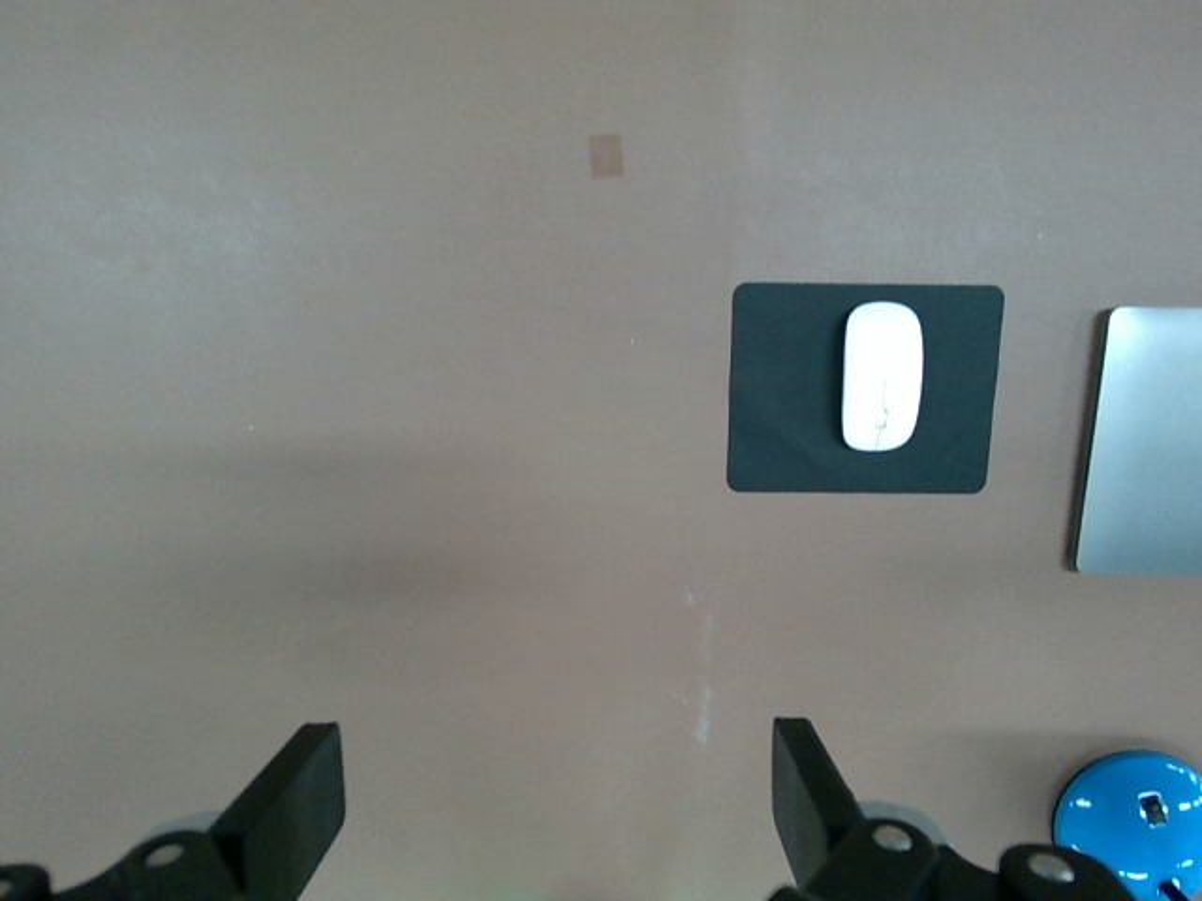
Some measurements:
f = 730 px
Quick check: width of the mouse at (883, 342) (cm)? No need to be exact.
about 6 centimetres

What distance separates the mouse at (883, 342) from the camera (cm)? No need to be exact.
about 55 centimetres

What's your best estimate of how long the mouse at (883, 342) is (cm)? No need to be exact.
about 11 centimetres

